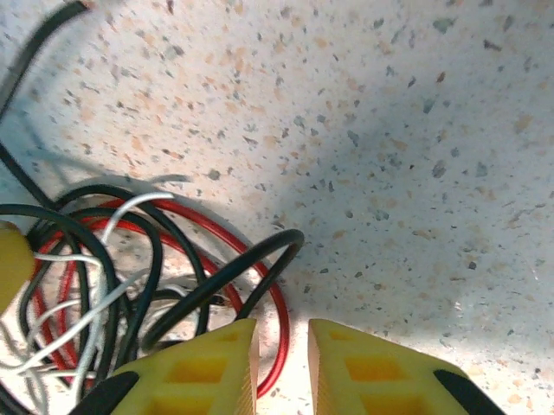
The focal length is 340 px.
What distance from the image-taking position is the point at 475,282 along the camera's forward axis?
91 millimetres

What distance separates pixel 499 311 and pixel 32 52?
160 millimetres

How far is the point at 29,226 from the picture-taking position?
4.93 inches

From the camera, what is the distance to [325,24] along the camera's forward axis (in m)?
0.09

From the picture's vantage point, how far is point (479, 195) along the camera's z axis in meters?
0.09

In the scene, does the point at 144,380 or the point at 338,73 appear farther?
the point at 338,73

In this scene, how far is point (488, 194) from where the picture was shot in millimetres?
85

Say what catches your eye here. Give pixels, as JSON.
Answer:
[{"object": "cables", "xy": [112, 259]}]

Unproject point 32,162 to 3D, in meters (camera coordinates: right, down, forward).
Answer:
(-0.087, -0.017, 0.119)

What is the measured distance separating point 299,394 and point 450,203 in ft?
0.26

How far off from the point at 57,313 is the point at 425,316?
0.443ft

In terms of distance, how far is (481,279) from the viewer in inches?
3.56

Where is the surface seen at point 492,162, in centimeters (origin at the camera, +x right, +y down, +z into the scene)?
(5.3, -1.2, 8.3)

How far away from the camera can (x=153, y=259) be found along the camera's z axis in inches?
4.13

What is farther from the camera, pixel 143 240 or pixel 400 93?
pixel 143 240

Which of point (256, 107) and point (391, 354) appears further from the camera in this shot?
point (256, 107)

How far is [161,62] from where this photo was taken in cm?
9.8

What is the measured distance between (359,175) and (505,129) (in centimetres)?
3.6
